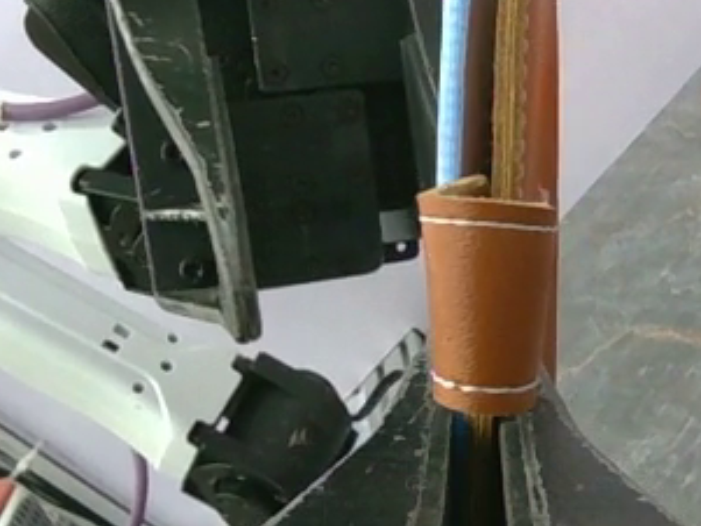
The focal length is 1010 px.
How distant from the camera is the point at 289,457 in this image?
1.764 ft

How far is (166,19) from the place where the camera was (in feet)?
0.780

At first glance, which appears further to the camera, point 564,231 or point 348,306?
point 348,306

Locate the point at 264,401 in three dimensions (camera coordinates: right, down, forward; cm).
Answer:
(-4.4, 7.4, 55.0)

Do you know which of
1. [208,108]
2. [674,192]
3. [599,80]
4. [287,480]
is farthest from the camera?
[599,80]

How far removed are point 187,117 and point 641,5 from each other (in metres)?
0.668

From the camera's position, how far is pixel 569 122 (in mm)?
828

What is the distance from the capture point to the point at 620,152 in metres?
0.837

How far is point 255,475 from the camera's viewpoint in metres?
0.526

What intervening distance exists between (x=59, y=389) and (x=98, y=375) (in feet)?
0.099

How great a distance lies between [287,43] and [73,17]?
11.7 cm

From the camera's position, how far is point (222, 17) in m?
0.268

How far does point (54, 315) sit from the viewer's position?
0.537 meters

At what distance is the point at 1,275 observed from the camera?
538mm

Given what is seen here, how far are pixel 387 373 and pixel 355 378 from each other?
0.152 ft

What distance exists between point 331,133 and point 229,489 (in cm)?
30.7

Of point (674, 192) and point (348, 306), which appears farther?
point (348, 306)

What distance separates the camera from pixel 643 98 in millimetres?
825

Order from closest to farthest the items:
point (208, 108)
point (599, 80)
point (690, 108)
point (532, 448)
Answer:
point (532, 448) → point (208, 108) → point (690, 108) → point (599, 80)

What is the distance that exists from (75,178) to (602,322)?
1.077ft

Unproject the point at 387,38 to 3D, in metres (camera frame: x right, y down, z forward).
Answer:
(0.011, -0.059, 0.266)

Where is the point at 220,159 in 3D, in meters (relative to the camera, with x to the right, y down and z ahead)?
(-0.026, -0.021, 0.214)
